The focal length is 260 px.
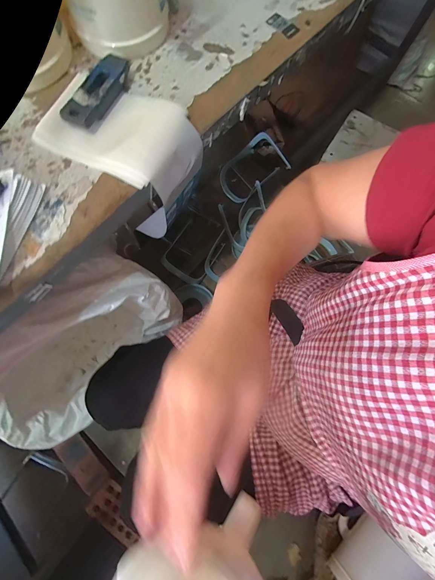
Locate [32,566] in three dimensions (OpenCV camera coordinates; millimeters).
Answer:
(-505, 758, 717)

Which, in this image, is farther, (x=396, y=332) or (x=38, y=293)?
(x=38, y=293)

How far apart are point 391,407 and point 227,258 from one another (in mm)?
807

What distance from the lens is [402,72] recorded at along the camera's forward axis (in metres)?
1.317

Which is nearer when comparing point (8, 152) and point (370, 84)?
point (8, 152)

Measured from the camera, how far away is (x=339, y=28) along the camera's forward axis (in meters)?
0.522

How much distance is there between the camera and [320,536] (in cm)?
68.1

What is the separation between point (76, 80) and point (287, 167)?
770 millimetres

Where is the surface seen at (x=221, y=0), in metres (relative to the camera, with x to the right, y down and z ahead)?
(0.006, -0.521, 0.472)

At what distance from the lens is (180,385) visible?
6.94 inches

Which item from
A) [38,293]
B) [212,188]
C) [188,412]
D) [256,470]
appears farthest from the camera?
[212,188]

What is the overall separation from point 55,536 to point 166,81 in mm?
1218

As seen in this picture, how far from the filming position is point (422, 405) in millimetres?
175

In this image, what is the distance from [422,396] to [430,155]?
6.10 inches

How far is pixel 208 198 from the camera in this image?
100.9 centimetres

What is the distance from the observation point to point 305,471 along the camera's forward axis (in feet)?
1.343

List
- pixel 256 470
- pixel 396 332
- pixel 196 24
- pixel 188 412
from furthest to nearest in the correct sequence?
pixel 196 24 → pixel 256 470 → pixel 396 332 → pixel 188 412

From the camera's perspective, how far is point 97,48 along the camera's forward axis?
1.362 ft

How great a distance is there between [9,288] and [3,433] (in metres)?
0.312

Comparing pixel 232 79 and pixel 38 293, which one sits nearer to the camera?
pixel 38 293

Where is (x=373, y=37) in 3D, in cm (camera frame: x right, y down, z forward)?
(71.1, -114.8, 119.2)

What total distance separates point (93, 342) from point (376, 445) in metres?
0.656

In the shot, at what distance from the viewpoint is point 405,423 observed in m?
0.189
